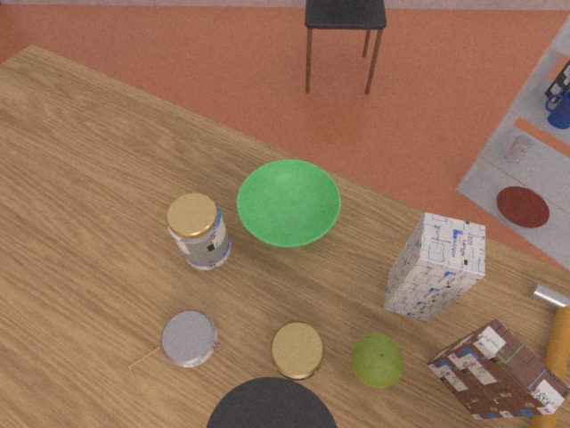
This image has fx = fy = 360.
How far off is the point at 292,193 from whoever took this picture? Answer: 731 millimetres.
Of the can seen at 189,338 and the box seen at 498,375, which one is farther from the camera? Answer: The can.
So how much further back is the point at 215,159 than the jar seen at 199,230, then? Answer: 248 millimetres.
